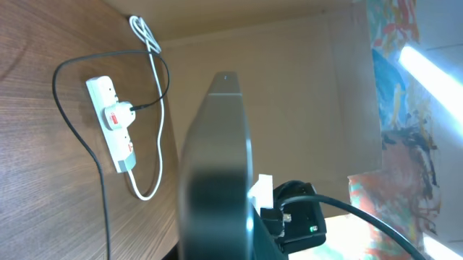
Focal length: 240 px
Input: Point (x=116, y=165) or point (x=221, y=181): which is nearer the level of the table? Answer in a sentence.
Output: Point (x=116, y=165) is lower.
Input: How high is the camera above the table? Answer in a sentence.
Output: It's 297 mm up.
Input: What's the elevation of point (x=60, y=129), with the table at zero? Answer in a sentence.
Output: It's 0 mm up.
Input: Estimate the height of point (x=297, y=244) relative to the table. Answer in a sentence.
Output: Its height is 329 mm.
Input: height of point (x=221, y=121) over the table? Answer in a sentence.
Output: It's 290 mm up.
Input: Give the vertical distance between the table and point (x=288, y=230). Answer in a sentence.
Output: It's 321 mm up.
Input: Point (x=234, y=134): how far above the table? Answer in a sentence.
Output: It's 293 mm up.
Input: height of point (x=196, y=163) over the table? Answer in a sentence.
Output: It's 284 mm up.
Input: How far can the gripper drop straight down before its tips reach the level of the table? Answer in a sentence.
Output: I'd estimate 284 mm.
